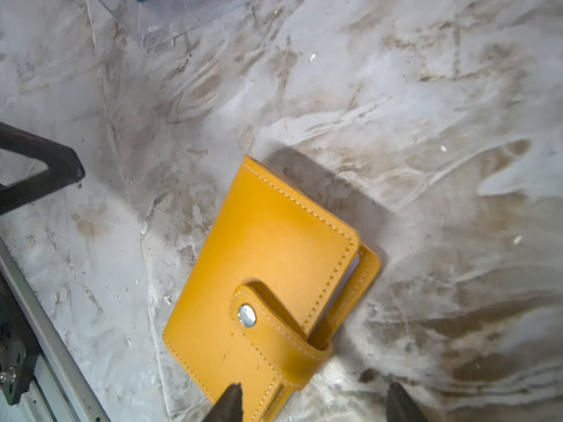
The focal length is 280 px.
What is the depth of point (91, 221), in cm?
22.3
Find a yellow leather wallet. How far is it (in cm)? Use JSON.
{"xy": [285, 269], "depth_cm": 11.2}
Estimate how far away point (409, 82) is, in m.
0.11
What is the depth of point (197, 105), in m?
0.17
